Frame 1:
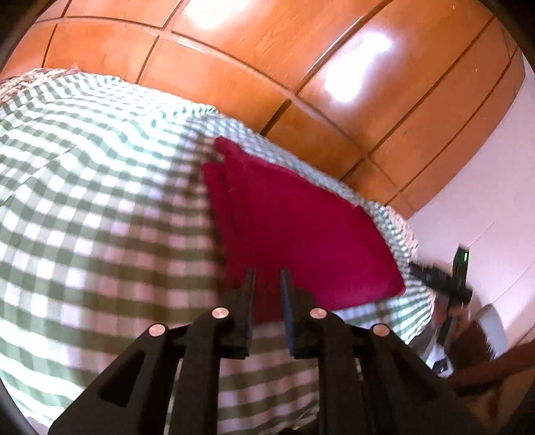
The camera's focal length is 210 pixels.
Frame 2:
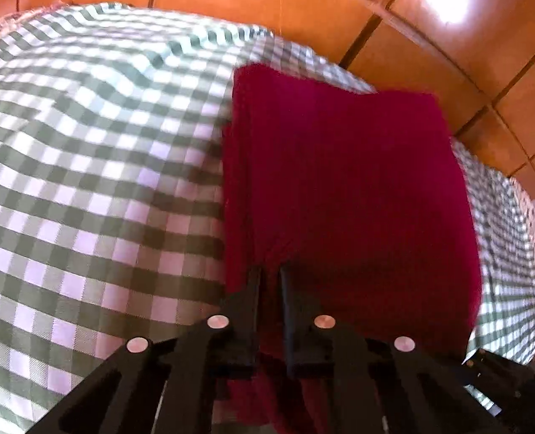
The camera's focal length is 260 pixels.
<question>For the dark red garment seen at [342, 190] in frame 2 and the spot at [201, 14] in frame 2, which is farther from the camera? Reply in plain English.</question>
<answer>I think the spot at [201, 14] in frame 2.</answer>
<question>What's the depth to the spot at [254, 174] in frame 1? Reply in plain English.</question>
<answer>It's roughly 29 centimeters from the lens.</answer>
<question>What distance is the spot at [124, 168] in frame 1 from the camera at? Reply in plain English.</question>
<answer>It's roughly 19 centimeters from the lens.</answer>
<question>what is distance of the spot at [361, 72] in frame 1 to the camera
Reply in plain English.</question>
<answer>That's 44 centimeters.</answer>
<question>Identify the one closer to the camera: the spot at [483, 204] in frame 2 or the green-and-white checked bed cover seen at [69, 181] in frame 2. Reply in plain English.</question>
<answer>the green-and-white checked bed cover seen at [69, 181] in frame 2</answer>
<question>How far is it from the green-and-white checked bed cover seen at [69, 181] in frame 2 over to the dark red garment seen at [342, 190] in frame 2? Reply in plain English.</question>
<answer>~19 centimeters</answer>
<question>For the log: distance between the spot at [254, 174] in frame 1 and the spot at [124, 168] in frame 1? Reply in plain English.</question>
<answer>My estimate is 18 centimeters.</answer>
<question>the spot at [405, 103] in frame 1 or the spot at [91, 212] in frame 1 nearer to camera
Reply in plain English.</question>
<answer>the spot at [91, 212] in frame 1</answer>
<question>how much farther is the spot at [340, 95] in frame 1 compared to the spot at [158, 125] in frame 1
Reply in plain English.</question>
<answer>The gap is 25 centimeters.</answer>
